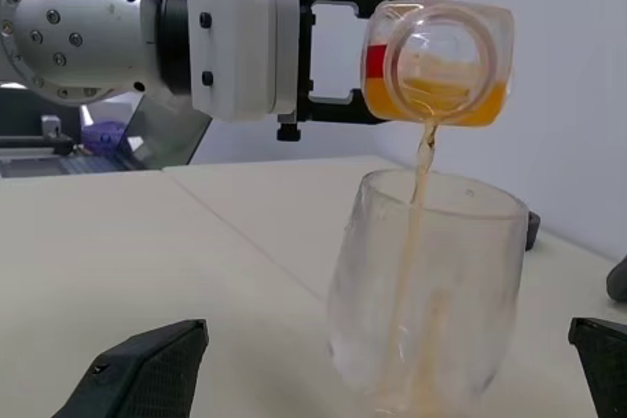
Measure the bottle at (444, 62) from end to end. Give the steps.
True size ≈ 5.6 cm
Opposite edges: (362, 55), (510, 68)
Size in pixels = sqrt((510 - 362)^2 + (68 - 55)^2) = 149 px
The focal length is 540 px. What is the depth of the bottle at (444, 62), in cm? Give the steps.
Depth = focal length * true size / size in pixels = 540 * 5.6 / 149 = 20.3 cm
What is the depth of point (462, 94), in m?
0.20
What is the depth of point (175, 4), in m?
0.23
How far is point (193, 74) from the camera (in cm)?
22.1
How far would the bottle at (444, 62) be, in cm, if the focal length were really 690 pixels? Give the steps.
Depth = focal length * true size / size in pixels = 690 * 5.6 / 149 = 25.9 cm
